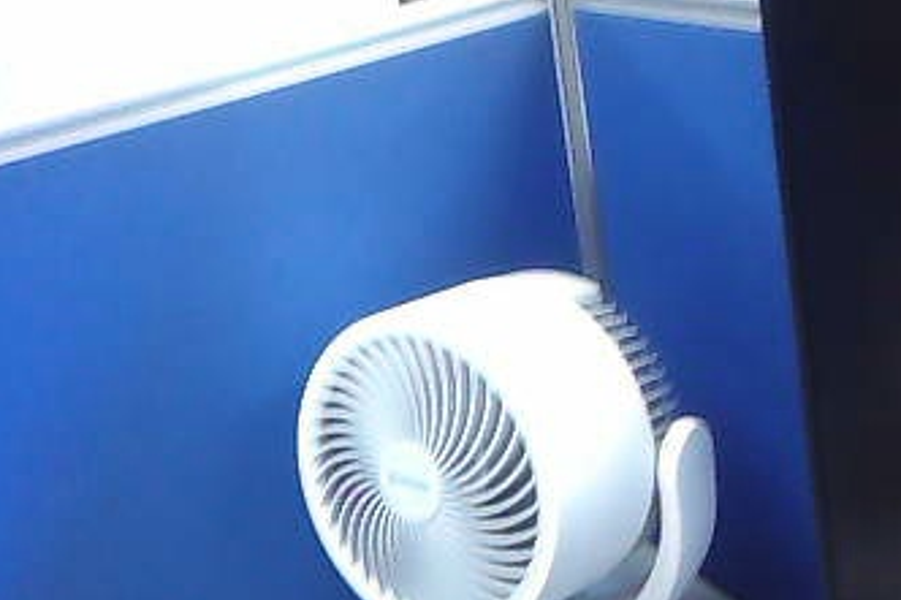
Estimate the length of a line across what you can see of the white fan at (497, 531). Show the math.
Physical span ≈ 21.6 cm
Opposite edges: (352, 583), (713, 456)
Span in pixels = sqrt((713 - 352)^2 + (583 - 456)^2) = 383 px
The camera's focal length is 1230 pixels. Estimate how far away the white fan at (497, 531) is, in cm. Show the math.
Depth = focal length * physical span / span in pixels = 1230 * 21.6 / 383 = 69.4 cm
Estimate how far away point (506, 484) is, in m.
0.645
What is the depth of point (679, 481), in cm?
67.4
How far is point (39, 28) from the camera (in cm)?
156.1
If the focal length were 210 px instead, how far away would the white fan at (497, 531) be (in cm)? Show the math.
Depth = focal length * physical span / span in pixels = 210 * 21.6 / 383 = 11.8 cm
